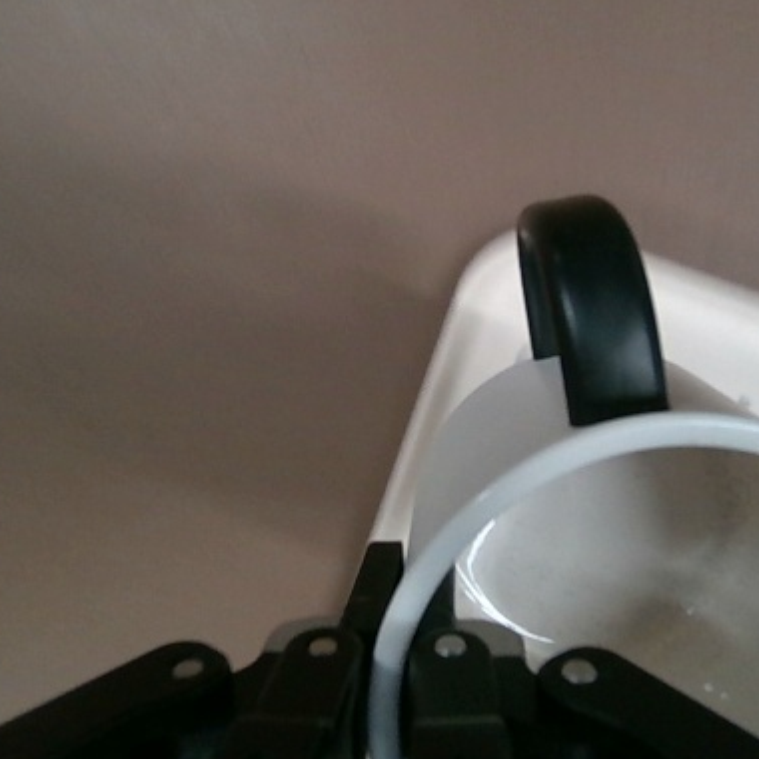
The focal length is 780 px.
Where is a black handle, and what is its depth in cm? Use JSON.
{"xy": [590, 306], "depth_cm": 12.2}
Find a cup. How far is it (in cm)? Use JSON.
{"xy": [602, 504], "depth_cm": 18.5}
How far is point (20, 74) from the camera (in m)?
0.292
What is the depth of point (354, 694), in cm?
11.2
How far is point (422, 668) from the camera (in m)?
0.114
